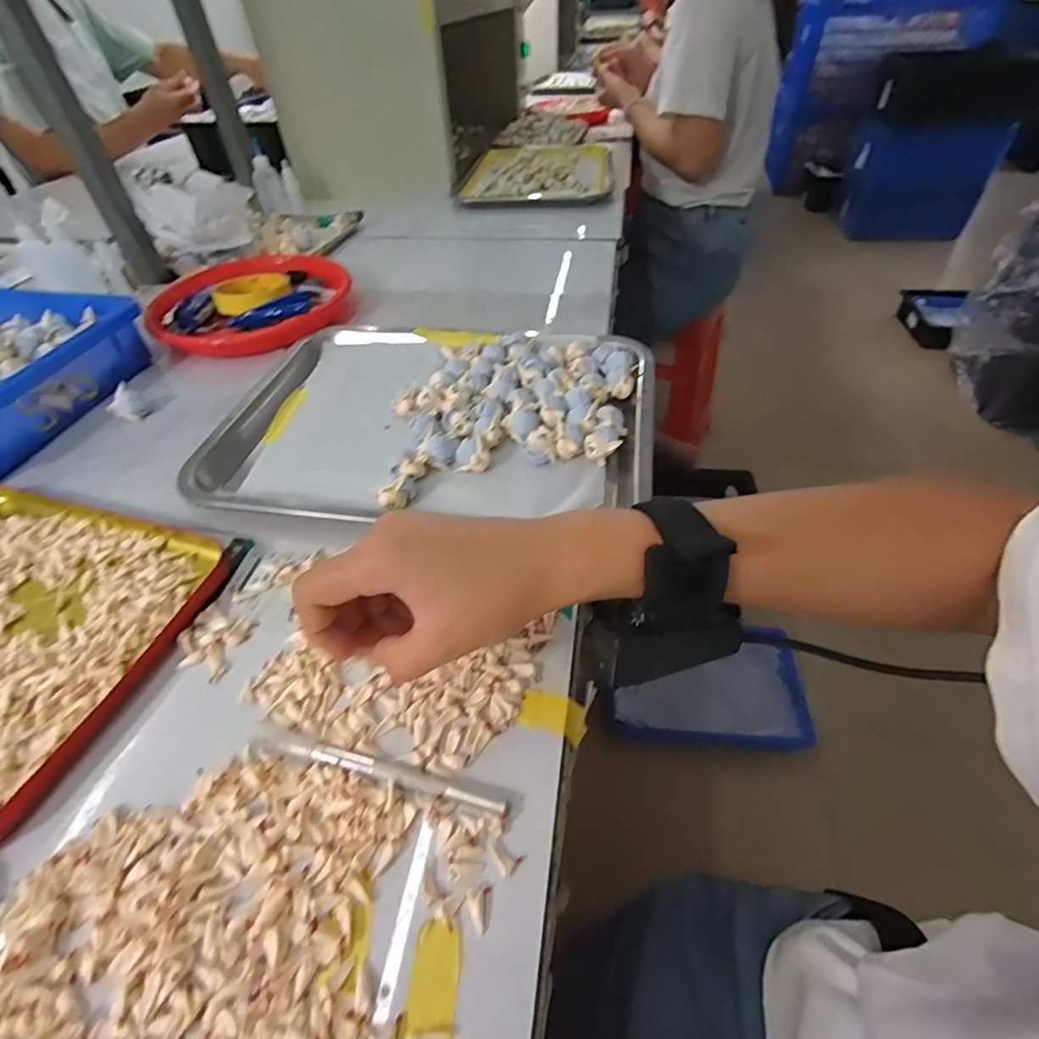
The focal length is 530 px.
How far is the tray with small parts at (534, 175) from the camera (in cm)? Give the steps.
Endpoints: (460, 188), (613, 186)
Real size ≈ 27.9 cm
Size in the image = sqrt((613 - 460)^2 + (188 - 186)^2) = 153 px
Depth = focal length * real size / size in the image = 530 * 27.9 / 153 = 96.6 cm
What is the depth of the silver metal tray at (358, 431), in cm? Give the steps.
Endpoints: (178, 472), (651, 491)
Real size ≈ 40.7 cm
Size in the image = sqrt((651 - 178)^2 + (491 - 472)^2) = 473 px
Depth = focal length * real size / size in the image = 530 * 40.7 / 473 = 45.6 cm
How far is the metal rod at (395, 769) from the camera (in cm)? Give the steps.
Endpoints: (255, 734), (509, 808)
Real size ≈ 13.3 cm
Size in the image = sqrt((509 - 255)^2 + (808 - 734)^2) = 265 px
Depth = focal length * real size / size in the image = 530 * 13.3 / 265 = 26.6 cm
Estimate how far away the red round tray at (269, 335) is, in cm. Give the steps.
Endpoints: (143, 322), (351, 292)
Real size ≈ 24.2 cm
Size in the image = sqrt((351 - 143)^2 + (322 - 292)^2) = 210 px
Depth = focal length * real size / size in the image = 530 * 24.2 / 210 = 61.1 cm
